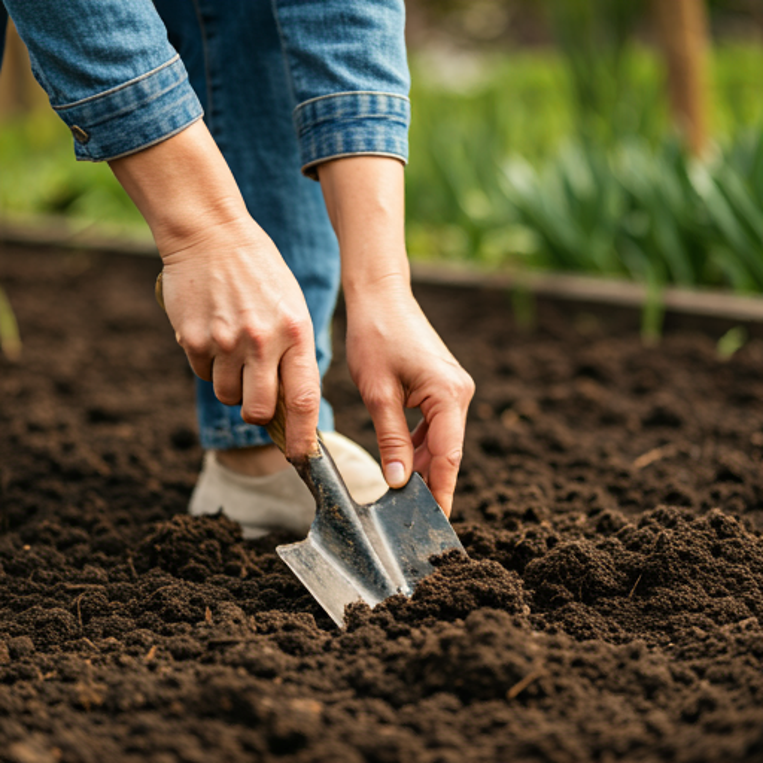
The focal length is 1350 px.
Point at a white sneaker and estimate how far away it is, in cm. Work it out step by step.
Pixel: (282, 491)
Endpoints: (188, 507), (382, 474)
Apparent size = √((382 − 188)² + (507 − 474)²) = 197 px
Physical size ≈ 13.3 cm
Distance = focal length × physical size / apparent size = 1350 × 13.3 / 197 = 91.1 cm
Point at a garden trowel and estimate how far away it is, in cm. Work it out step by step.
Pixel: (359, 532)
Endpoints: (157, 279), (413, 586)
Apparent size = √((413 − 157)² + (586 − 279)²) = 400 px
Physical size ≈ 23.4 cm
Distance = focal length × physical size / apparent size = 1350 × 23.4 / 400 = 79.0 cm
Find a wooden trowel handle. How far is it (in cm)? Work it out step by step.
Pixel: (280, 404)
Endpoints: (157, 276), (285, 453)
Apparent size = √((285 − 157)² + (453 − 276)²) = 218 px
Physical size ≈ 12.7 cm
Distance = focal length × physical size / apparent size = 1350 × 12.7 / 218 = 78.6 cm
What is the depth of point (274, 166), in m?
0.91
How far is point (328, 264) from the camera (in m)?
0.94
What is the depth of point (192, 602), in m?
0.78
